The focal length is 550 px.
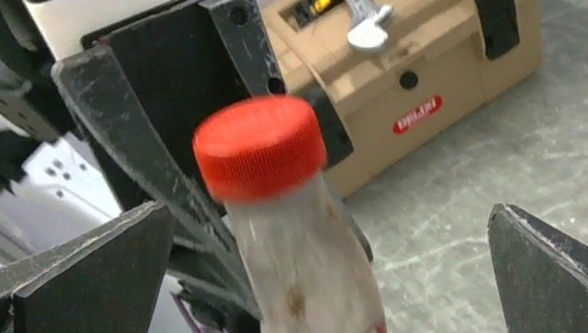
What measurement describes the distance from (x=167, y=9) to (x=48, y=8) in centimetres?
4.4

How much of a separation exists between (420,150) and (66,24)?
23.99 inches

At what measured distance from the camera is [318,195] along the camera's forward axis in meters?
0.177

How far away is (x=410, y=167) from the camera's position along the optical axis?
75.6 cm

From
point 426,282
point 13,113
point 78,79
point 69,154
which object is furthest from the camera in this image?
point 426,282

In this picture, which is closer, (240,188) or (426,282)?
(240,188)

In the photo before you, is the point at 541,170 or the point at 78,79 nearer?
the point at 78,79

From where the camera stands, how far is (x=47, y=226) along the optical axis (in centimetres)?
84.7

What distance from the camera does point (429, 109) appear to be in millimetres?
721

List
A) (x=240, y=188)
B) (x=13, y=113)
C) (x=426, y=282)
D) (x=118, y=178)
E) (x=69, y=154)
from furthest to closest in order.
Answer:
(x=426, y=282) > (x=69, y=154) > (x=13, y=113) > (x=118, y=178) > (x=240, y=188)

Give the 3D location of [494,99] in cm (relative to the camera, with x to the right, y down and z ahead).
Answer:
(29.0, -9.6, 76.7)

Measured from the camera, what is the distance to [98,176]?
0.575 m

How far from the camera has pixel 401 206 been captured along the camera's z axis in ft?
2.353

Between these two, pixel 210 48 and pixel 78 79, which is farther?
pixel 210 48

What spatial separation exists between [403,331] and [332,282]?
0.461m

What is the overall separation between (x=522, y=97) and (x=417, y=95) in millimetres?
176

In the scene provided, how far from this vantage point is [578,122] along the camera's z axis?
67.9 centimetres

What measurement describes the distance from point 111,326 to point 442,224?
23.51 inches

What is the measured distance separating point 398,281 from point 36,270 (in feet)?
1.922

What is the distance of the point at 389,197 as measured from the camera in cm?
73.7

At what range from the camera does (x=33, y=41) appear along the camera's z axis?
283 millimetres

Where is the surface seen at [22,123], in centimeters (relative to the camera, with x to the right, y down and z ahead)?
(-16.8, -2.7, 36.0)

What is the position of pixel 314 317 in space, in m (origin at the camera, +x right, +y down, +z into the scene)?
(0.007, 0.049, 0.181)
